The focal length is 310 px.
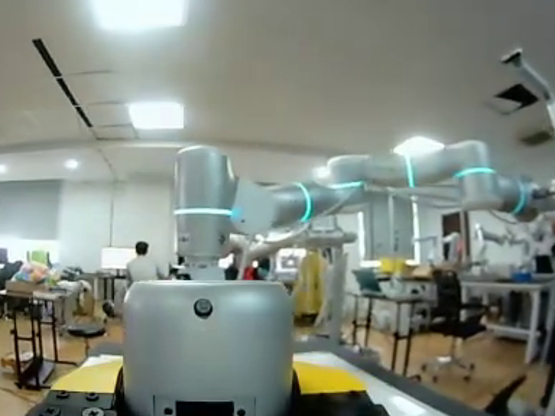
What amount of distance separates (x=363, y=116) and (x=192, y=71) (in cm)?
203.0

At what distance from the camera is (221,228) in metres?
0.493

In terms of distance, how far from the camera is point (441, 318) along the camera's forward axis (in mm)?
2415

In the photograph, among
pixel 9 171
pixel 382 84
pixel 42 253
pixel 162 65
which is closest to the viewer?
pixel 42 253

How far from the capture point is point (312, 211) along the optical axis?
0.775 meters

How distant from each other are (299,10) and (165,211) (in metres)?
3.774

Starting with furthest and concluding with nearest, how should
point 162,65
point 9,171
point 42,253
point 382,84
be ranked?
1. point 9,171
2. point 382,84
3. point 162,65
4. point 42,253

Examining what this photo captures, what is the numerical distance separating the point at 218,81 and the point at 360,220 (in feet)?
11.190

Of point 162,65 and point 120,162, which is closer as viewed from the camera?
point 162,65

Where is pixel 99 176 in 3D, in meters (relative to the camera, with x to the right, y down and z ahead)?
(-2.894, -0.566, 4.402)

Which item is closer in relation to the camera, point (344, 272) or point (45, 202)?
point (344, 272)

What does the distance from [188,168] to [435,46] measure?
2.557 m

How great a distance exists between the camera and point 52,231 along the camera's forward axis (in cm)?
393.6

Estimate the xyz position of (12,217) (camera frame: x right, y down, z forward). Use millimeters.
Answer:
(-4366, 62, 3693)

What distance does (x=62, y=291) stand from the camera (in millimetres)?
1752

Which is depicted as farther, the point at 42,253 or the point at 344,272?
the point at 344,272

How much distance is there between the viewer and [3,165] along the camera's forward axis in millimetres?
3318

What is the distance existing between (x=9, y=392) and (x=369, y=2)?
368.2 centimetres

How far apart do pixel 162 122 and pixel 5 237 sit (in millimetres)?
3494

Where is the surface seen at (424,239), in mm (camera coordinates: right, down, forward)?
(2601, 481, 4927)

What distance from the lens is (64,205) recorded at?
409.1 cm

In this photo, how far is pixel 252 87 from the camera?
2859 mm

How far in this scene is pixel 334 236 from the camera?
219.3 cm
